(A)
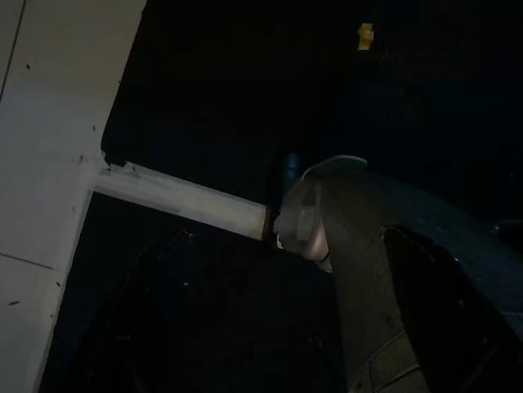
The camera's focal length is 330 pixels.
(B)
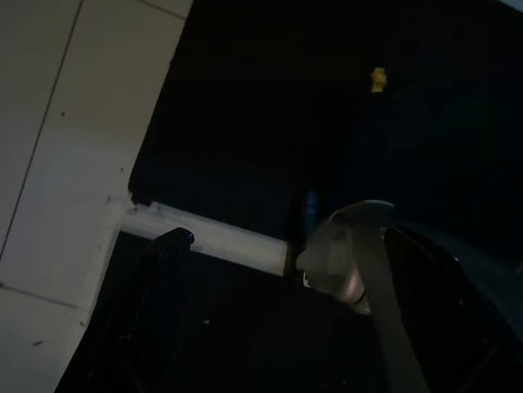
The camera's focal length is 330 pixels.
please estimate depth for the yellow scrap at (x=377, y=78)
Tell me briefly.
The depth of the yellow scrap at (x=377, y=78) is 665 mm.
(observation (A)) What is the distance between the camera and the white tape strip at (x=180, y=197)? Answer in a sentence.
Measured from the camera, the white tape strip at (x=180, y=197) is 634 mm away.
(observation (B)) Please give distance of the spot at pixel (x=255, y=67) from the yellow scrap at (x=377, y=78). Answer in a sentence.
The spot at pixel (x=255, y=67) and the yellow scrap at (x=377, y=78) are 243 mm apart.
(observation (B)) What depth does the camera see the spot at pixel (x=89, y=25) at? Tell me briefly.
The spot at pixel (x=89, y=25) sits 604 mm from the camera.
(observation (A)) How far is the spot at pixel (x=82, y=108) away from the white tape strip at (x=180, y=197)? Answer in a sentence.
Going straight from the spot at pixel (x=82, y=108) to the white tape strip at (x=180, y=197) covers 233 mm.
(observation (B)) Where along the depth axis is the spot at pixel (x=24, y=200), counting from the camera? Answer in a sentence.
The camera is separated from the spot at pixel (x=24, y=200) by 613 mm.
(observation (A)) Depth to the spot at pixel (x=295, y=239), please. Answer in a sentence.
The camera sees the spot at pixel (x=295, y=239) at a depth of 342 mm.
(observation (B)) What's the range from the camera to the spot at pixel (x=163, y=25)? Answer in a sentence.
The picture puts the spot at pixel (x=163, y=25) at a depth of 620 mm.
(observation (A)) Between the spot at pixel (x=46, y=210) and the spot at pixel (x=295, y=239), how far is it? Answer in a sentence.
Going straight from the spot at pixel (x=295, y=239) to the spot at pixel (x=46, y=210) covers 516 mm.
